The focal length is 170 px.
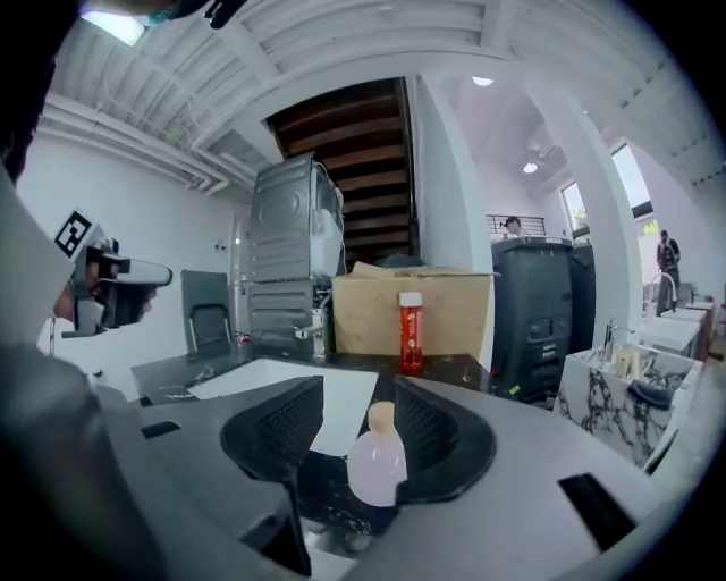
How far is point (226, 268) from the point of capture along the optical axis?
204.8 cm

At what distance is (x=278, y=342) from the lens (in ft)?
3.108

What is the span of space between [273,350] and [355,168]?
1.834m

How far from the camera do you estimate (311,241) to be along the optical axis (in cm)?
92.3

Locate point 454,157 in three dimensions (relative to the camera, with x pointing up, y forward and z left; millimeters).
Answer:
(686, 691, -475)

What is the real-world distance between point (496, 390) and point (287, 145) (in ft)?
7.589

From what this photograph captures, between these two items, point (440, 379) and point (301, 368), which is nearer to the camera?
point (440, 379)

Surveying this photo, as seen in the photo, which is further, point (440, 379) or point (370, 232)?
point (370, 232)

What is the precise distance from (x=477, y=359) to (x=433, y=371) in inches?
8.53

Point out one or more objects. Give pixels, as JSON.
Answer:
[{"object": "bottle", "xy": [376, 463]}]

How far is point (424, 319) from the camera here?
508 mm

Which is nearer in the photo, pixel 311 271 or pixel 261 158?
pixel 311 271

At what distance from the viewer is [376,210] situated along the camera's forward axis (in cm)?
202.6

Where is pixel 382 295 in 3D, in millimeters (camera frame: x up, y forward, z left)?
(-18, 536, -64)

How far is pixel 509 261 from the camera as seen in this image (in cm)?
73.7

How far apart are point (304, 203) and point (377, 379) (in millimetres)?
975

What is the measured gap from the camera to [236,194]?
211.9cm

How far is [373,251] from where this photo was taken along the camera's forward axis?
8.472 feet
